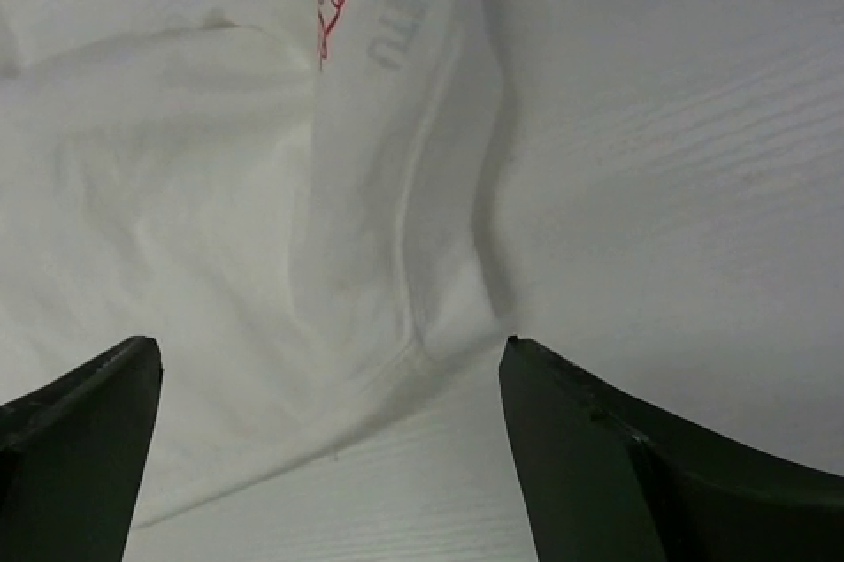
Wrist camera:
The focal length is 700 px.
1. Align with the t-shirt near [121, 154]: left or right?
left
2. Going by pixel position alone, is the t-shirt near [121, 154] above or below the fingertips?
above
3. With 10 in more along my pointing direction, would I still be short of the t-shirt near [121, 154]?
no
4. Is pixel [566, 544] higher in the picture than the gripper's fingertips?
no
